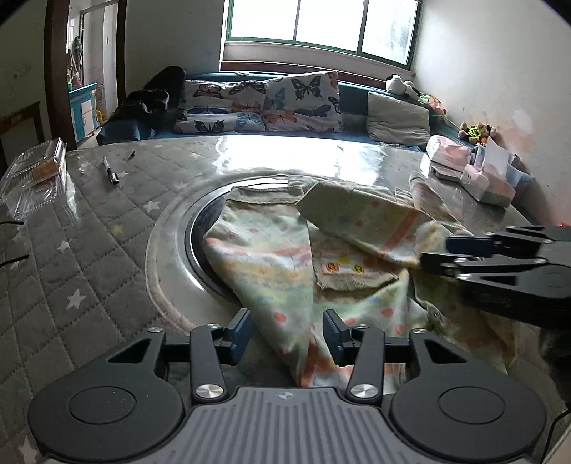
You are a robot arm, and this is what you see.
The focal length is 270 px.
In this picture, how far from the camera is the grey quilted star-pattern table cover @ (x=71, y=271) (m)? 0.214 meters
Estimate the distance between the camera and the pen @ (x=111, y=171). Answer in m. 0.363 meters
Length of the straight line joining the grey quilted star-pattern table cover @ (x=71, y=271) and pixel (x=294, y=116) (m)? 1.770 meters
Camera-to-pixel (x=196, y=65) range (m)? 1.552 meters
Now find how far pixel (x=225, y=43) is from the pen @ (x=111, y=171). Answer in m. 2.424 meters
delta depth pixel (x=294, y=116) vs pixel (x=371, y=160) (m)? 1.161 meters
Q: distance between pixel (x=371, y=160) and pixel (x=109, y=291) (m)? 0.514 meters
